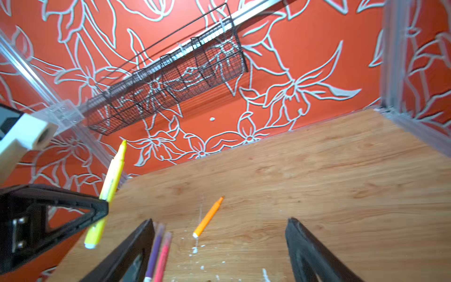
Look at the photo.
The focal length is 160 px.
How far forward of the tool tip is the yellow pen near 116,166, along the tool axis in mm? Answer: 106
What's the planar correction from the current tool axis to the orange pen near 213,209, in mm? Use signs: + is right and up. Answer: -14, -279
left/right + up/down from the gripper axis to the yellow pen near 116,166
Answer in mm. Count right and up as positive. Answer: -132, -36
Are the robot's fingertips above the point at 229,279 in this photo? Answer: yes
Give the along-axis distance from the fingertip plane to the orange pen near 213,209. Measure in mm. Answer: 243
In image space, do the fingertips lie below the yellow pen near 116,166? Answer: yes
